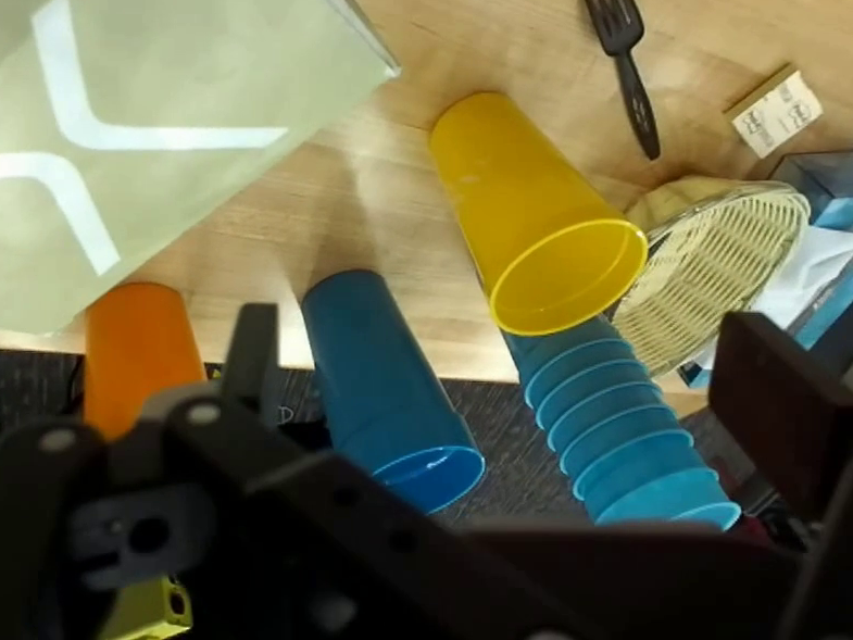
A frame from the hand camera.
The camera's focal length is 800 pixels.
[request] What's the real length of the blue cup at 377,378, longest dimension?
[reply] Approximately 16.9 cm.
[request] narrower than 18 cm, the blue cup at 377,378?
[reply] Yes.
[request] I want to know how far the yellow cup at 519,196 is from the blue cup at 377,378.
[reply] Approximately 15.3 cm.
[request] Tell me the distance between the camera and the yellow cup at 519,196.
[reply] Approximately 40.7 cm.
